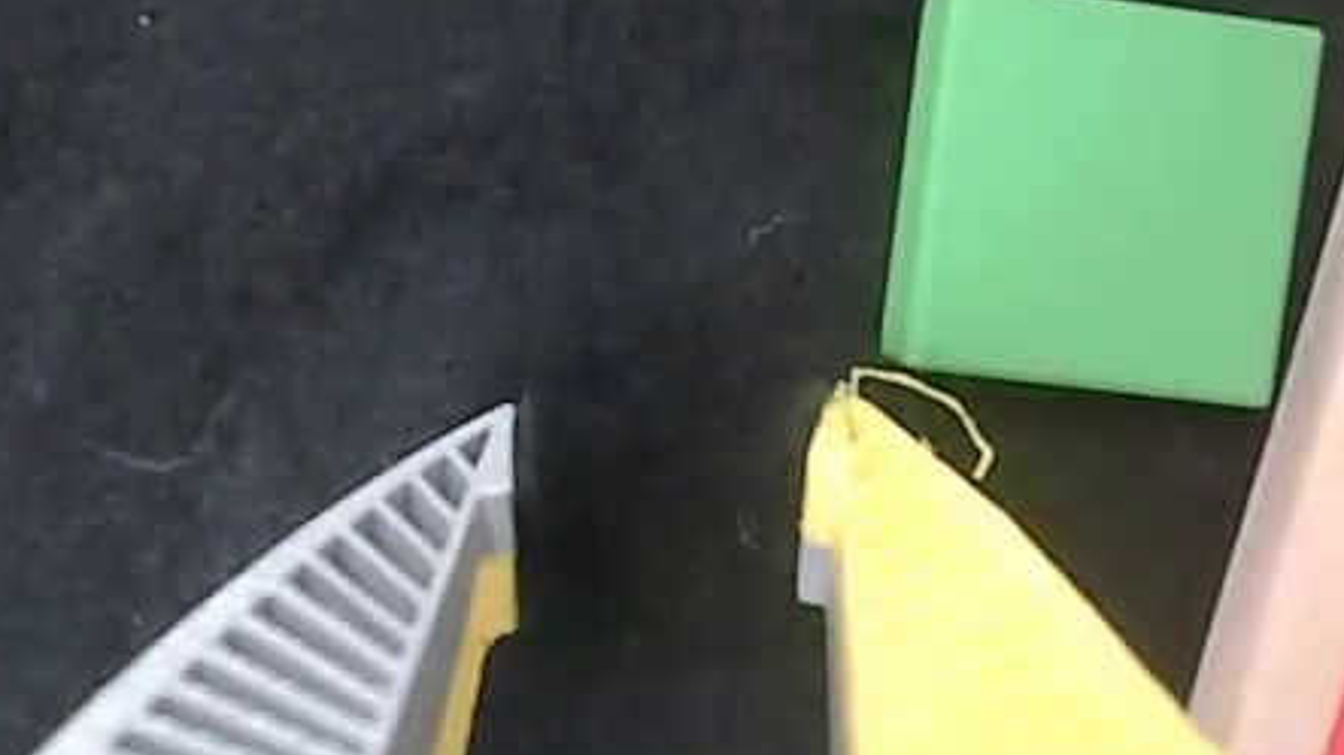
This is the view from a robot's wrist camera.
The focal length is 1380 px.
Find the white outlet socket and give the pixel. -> no white outlet socket visible
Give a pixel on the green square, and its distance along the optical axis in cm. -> (1096,180), 12.2cm
